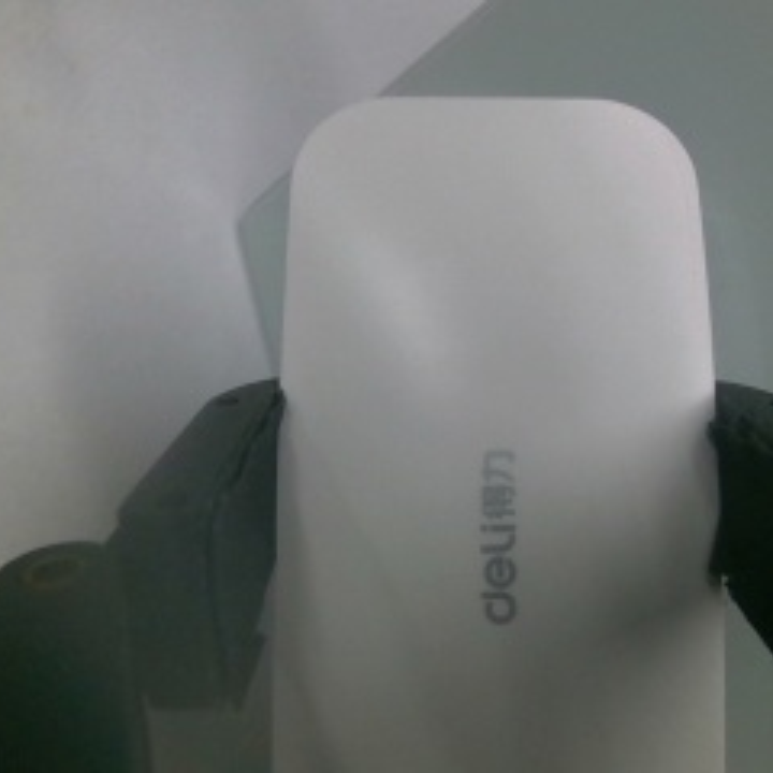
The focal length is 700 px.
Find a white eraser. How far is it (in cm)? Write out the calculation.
Position in the image: (500, 632)
Endpoints: (281, 436), (703, 436)
Apparent size = 703 − 281 = 422 px
Physical size ≈ 5.0 cm
Depth = focal length × physical size ÷ apparent size = 700 × 5.0 ÷ 422 = 8.3 cm
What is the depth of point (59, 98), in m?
0.181
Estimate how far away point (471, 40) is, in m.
0.150
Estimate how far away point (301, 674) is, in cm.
7.9
